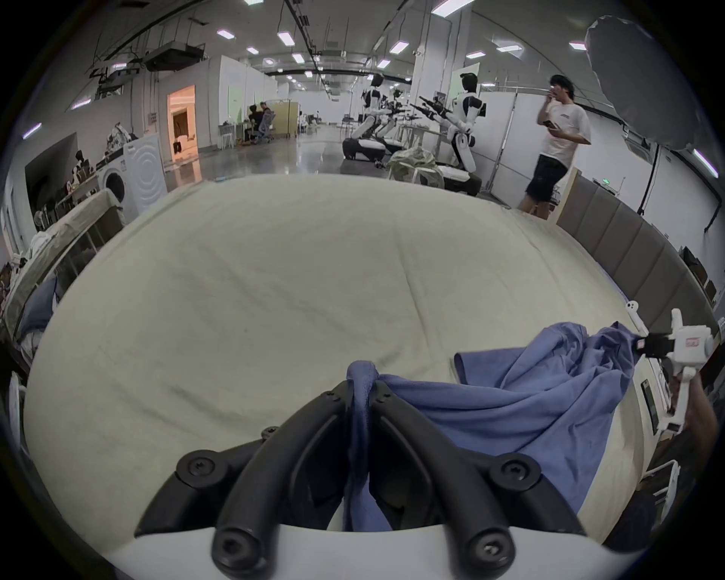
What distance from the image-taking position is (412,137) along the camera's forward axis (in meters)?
3.369

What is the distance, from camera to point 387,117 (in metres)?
3.581

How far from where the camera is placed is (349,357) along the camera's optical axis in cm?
22.1

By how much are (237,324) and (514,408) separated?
0.305 meters

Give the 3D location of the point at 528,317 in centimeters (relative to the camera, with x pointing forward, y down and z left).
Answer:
(29.9, 4.6, -28.9)

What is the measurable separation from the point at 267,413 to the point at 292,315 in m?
0.121

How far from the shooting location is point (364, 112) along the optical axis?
2668 mm

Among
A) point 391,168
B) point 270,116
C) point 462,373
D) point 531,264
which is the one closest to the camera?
point 462,373

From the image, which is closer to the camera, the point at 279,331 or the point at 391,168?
the point at 279,331

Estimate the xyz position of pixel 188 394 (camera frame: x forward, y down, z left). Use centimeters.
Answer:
(15.8, 10.9, 18.2)

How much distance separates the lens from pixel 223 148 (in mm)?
4379

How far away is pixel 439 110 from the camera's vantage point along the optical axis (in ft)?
4.928

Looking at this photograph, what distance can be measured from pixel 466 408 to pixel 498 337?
16.2 cm

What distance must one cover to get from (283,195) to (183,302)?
1.380 feet

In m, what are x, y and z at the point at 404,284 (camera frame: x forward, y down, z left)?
(0.319, -0.010, -0.063)

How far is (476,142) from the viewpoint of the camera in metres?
2.840

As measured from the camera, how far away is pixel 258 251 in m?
0.340

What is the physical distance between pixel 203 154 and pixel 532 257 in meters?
7.297

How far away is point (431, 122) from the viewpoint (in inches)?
106.21

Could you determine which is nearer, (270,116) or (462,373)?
(462,373)

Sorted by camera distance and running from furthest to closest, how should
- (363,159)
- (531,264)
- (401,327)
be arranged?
(363,159), (531,264), (401,327)

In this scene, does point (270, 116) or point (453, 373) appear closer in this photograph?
point (453, 373)

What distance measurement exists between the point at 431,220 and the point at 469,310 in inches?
12.15
